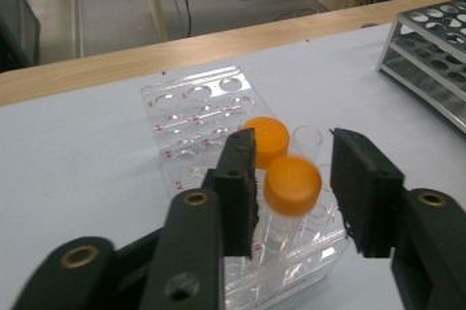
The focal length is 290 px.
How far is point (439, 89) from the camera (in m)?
0.305
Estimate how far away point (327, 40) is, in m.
0.410
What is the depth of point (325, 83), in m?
0.345
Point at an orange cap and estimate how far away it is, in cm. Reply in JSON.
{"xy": [293, 179], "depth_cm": 10.1}
